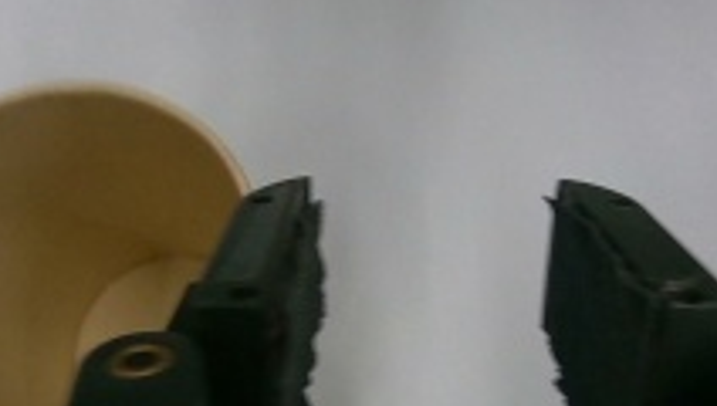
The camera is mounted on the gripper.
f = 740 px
1. Say the depth of the cup at 11,252.
A) 34.5 cm
B) 16.8 cm
B) 16.8 cm
2. How far off is the spot at 164,343 from whoever took this picture?
A) 3.4 cm
B) 7.3 cm
C) 1.6 cm
B) 7.3 cm
3. From where the camera stands, is the spot at 235,377 or the spot at 410,42 closer?
A) the spot at 410,42
B) the spot at 235,377
B) the spot at 235,377
4. How much is the distance from the spot at 106,208 to the cup at 11,252?
A) 1.2 cm
B) 10.3 cm
C) 2.4 cm
D) 5.0 cm
C) 2.4 cm
